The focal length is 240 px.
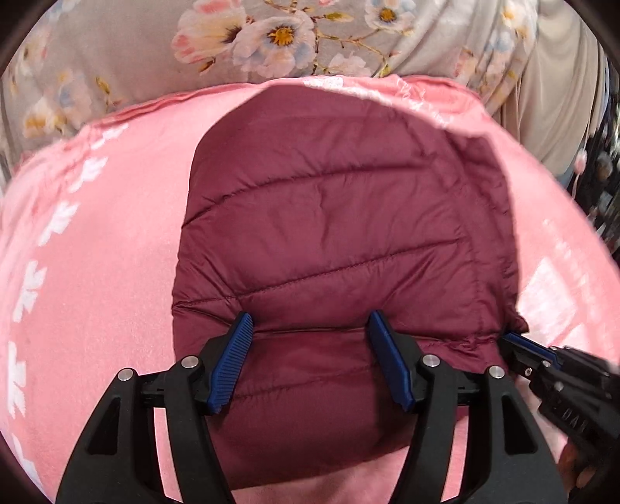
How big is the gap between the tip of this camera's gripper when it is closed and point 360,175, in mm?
86

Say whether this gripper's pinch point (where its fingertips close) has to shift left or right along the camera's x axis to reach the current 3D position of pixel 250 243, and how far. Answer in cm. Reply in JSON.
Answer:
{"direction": "left", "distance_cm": 3.1}

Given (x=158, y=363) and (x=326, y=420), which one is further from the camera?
(x=158, y=363)

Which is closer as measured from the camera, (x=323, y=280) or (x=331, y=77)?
(x=323, y=280)

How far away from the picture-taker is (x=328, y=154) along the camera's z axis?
140 mm

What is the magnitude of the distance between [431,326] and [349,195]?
0.276 ft

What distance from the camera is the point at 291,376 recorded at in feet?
0.320

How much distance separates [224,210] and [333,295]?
7.8cm

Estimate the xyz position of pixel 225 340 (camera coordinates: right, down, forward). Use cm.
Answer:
(-3.4, 3.6, 8.7)

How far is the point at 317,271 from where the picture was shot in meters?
0.117

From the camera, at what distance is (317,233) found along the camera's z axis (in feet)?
0.403

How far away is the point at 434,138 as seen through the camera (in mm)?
160

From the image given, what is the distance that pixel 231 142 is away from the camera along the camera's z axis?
0.153m

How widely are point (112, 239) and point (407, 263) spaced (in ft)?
1.028

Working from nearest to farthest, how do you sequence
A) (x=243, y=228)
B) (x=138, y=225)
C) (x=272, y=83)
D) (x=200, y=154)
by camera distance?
(x=243, y=228) → (x=200, y=154) → (x=138, y=225) → (x=272, y=83)

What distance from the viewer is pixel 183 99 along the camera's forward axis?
1.519 ft

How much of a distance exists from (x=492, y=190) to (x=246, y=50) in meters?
0.589

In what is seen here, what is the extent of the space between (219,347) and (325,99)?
18.9 centimetres

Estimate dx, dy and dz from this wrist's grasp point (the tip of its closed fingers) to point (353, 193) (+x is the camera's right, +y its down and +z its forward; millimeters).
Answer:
(25, -67, 2)

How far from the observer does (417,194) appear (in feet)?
0.439

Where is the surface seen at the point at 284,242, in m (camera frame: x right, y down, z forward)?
(-0.013, -0.004, 0.122)

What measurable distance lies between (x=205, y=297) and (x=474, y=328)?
0.150 m

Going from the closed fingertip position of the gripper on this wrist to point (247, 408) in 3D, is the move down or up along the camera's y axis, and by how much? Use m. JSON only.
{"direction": "down", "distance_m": 0.038}

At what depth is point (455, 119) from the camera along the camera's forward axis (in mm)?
468

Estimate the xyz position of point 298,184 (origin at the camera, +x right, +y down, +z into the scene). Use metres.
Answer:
(-0.006, -0.038, 0.135)

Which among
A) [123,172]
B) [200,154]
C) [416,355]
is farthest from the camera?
[123,172]

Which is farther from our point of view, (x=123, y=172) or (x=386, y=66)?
(x=386, y=66)
